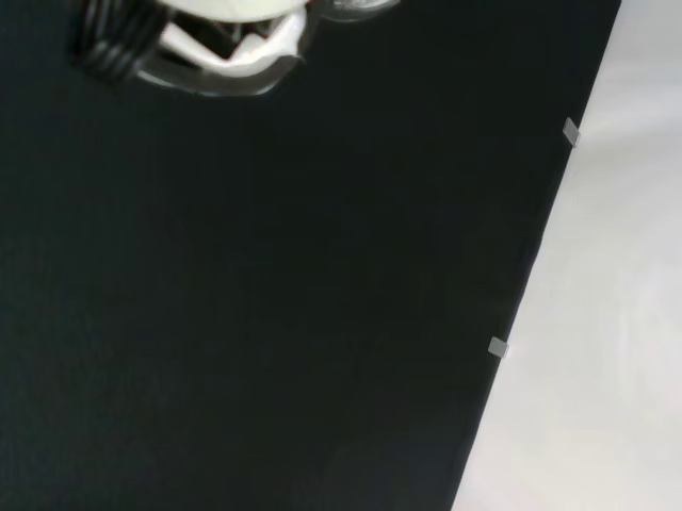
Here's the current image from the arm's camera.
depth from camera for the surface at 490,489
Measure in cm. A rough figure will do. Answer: 69
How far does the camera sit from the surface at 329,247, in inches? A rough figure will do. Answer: 19
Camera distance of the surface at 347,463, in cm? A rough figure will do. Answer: 56
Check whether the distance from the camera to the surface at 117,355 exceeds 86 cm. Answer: No.
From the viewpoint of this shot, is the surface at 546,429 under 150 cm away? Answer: Yes.
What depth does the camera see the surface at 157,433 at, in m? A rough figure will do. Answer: 0.40
